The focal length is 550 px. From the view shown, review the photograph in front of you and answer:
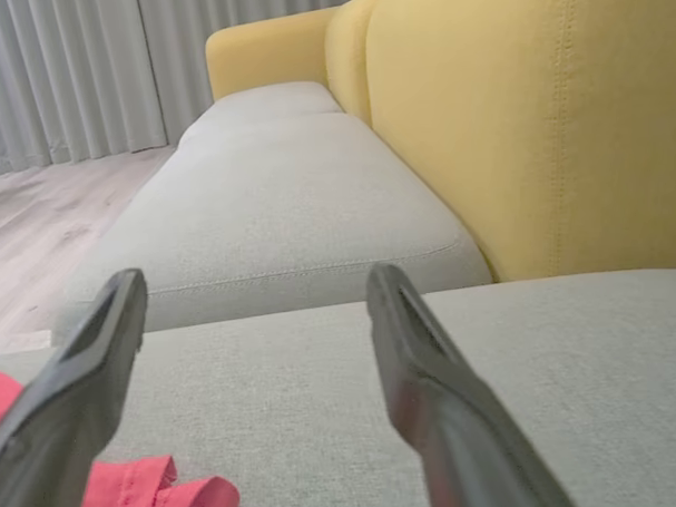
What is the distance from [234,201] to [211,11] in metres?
3.139

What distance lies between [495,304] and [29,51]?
3933 millimetres

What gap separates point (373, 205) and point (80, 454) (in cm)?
71.7

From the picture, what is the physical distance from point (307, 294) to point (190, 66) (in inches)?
132.87

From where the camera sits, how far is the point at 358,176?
36.19 inches

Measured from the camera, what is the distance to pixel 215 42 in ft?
9.269

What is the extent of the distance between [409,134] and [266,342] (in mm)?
801

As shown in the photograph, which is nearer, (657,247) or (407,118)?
(657,247)

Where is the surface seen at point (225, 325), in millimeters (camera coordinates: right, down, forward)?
(-100, 65, 481)

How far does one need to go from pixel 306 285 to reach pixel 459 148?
316 mm

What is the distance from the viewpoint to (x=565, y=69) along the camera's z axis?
56.1cm

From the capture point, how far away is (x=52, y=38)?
3396 mm

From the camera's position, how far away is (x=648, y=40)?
535mm

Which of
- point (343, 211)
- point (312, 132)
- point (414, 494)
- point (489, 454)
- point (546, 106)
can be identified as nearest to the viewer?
point (489, 454)

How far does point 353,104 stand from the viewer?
177.8 centimetres

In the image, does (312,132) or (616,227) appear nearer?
(616,227)

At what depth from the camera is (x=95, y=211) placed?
234.2 cm

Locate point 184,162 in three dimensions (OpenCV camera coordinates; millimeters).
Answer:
(-357, -213, 1236)

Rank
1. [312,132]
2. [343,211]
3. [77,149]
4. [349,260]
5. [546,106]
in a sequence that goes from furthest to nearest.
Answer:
[77,149], [312,132], [343,211], [349,260], [546,106]

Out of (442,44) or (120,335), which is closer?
(120,335)

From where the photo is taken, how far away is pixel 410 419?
87 millimetres

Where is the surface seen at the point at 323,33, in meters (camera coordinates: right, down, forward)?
(-0.075, -1.100, 2.743)

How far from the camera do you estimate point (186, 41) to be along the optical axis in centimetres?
355.0
